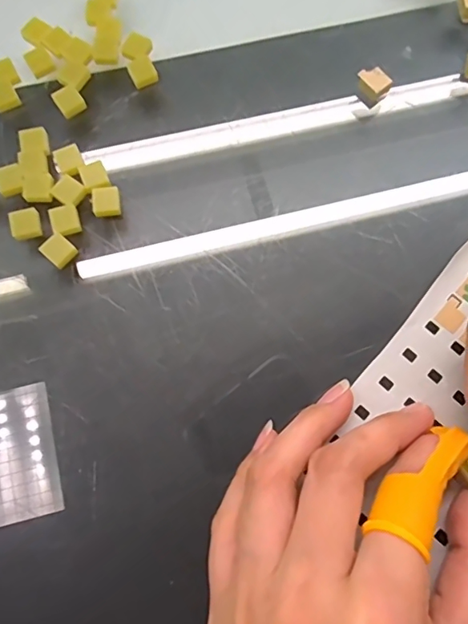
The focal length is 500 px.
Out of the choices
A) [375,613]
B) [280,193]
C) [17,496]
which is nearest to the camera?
[375,613]

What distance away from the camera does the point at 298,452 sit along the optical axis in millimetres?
161

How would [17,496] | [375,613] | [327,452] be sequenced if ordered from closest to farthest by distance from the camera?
[375,613]
[327,452]
[17,496]

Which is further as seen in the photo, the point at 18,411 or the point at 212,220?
the point at 18,411

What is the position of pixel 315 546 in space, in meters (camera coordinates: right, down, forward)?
(0.023, 0.066, 0.140)

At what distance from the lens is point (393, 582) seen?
13.0cm

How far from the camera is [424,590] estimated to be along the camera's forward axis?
131mm

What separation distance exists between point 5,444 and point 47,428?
0.630 ft

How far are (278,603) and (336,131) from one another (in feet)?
3.043

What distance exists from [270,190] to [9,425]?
188.3 centimetres

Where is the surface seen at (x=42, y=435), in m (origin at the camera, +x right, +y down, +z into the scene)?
(-0.905, 0.583, 2.350)

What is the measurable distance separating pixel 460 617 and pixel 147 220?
3.119 ft

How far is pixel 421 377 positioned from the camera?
18.8 centimetres

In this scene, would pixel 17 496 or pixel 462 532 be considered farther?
pixel 17 496

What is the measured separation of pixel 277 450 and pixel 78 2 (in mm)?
1231

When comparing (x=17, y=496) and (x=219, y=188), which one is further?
(x=17, y=496)

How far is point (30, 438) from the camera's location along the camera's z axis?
232.8cm

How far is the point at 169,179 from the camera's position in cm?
101.0

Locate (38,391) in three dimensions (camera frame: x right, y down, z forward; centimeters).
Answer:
(-94.5, 38.4, 239.2)

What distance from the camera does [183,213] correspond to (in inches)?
40.73

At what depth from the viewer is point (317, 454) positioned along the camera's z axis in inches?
6.16

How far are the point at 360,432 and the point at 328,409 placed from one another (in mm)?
15

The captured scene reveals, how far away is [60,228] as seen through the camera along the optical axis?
19.6cm
